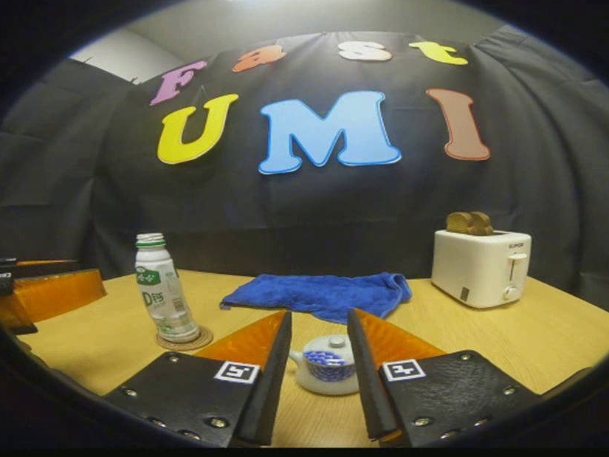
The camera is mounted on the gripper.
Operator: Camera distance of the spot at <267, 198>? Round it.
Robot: Looks like 67cm.
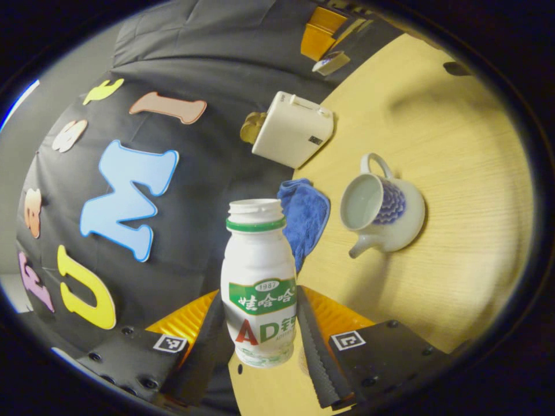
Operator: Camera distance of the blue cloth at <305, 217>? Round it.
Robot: Looks like 41cm.
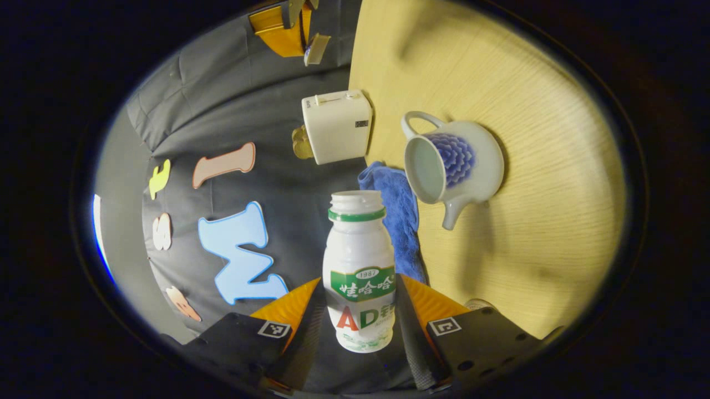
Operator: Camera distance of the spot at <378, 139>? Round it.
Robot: Looks like 44cm.
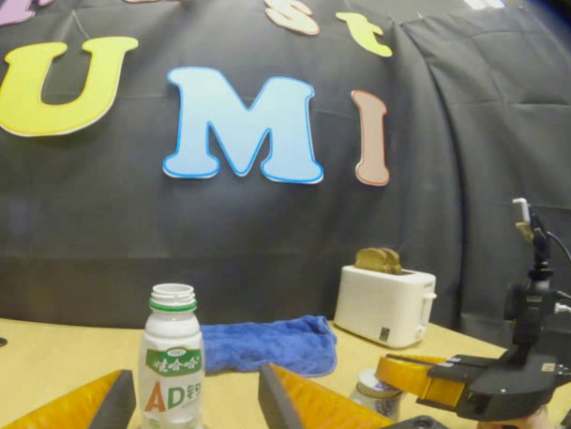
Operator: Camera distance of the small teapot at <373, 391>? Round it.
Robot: Looks like 26cm.
